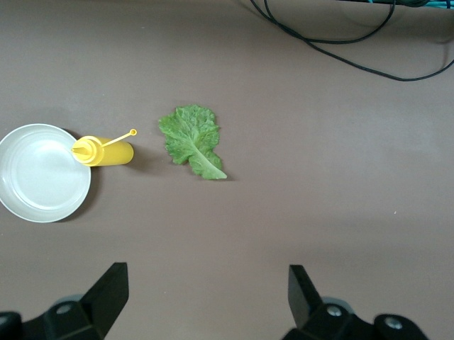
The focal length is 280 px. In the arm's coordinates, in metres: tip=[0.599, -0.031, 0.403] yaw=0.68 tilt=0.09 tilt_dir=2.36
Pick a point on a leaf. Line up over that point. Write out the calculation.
Leaf: pixel (189, 129)
Spot straight below the gripper: (224, 195)
Error right in the image ≈ -0.065 m
Error up in the image ≈ 0.135 m
Image right, in the arm's axes = (cos(yaw), sin(yaw)) = (cos(0.68), sin(0.68)) = (0.778, 0.629)
Image up, in the arm's axes = (-sin(yaw), cos(yaw)) = (-0.629, 0.778)
Move = error right × image right + error up × image up = -0.065 × (0.778, 0.629) + 0.135 × (-0.629, 0.778) = (-0.135, 0.064) m
Goal = tip + move = (0.599, -0.031) + (-0.135, 0.064) = (0.464, 0.033) m
Distance to move = √((-0.135)² + 0.064²) = 0.149 m
Lined up already (within 0.02 m)? 0.149 ≥ 0.02, so no
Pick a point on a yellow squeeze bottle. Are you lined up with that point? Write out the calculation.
Yellow squeeze bottle: pixel (95, 151)
Spot straight below the gripper: (224, 195)
Error right in the image ≈ -0.190 m
Error up in the image ≈ 0.086 m
Image right, in the arm's axes = (cos(yaw), sin(yaw)) = (cos(0.68), sin(0.68)) = (0.778, 0.629)
Image up, in the arm's axes = (-sin(yaw), cos(yaw)) = (-0.629, 0.778)
Move = error right × image right + error up × image up = -0.190 × (0.778, 0.629) + 0.086 × (-0.629, 0.778) = (-0.202, -0.053) m
Goal = tip + move = (0.599, -0.031) + (-0.202, -0.053) = (0.397, -0.084) m
Distance to move = √((-0.202)² + (-0.053)²) = 0.209 m
Lined up (within 0.02 m)? 0.209 ≥ 0.02, so no
